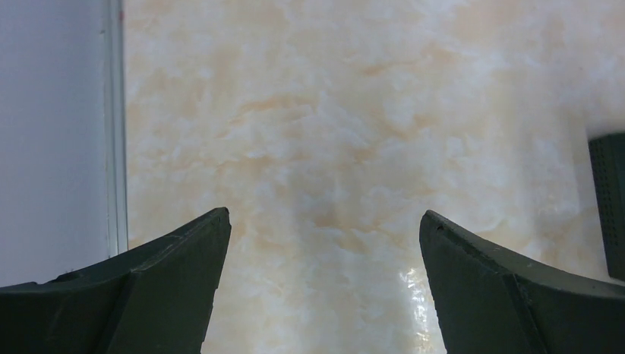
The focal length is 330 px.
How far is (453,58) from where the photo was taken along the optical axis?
26.1 cm

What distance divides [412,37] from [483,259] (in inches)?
9.14

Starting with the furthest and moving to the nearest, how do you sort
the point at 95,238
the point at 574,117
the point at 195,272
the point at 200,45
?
the point at 95,238 → the point at 200,45 → the point at 574,117 → the point at 195,272

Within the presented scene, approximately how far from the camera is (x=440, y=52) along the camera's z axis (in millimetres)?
264

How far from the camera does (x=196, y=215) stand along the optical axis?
301 millimetres

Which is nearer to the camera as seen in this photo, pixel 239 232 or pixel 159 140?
pixel 239 232

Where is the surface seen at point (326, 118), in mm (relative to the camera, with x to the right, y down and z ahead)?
(12, -50, 281)

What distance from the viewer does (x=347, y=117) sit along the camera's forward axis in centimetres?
27.7

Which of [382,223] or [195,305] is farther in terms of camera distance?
[382,223]

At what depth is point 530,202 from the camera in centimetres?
24.0

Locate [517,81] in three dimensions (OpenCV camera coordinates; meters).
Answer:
(0.160, -0.074, 0.249)

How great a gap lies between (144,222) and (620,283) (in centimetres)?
38.4

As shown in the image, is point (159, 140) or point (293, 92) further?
point (159, 140)

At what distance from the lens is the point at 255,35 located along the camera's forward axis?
30.3cm

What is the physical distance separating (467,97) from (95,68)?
39.5cm

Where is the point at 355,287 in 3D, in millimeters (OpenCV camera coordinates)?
(35, 89, 264)

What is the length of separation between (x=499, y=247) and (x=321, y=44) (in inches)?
9.43

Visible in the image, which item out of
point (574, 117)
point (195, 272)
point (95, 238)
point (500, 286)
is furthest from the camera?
point (95, 238)

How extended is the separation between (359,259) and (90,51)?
375mm

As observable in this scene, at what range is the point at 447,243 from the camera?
112 mm

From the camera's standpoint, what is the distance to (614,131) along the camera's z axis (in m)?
0.231

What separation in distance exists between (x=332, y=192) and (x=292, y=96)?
91mm

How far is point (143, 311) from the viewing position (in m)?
0.083
